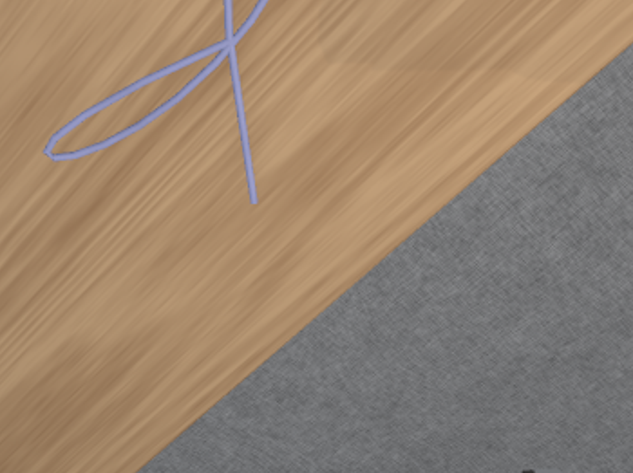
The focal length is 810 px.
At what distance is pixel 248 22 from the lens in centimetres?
38.5

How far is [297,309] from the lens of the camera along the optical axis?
1.554 ft

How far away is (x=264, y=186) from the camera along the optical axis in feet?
1.42

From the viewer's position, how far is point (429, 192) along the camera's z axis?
17.47 inches

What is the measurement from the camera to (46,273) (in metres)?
0.45

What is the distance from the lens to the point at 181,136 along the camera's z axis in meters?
0.41

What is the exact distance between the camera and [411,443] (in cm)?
163.4
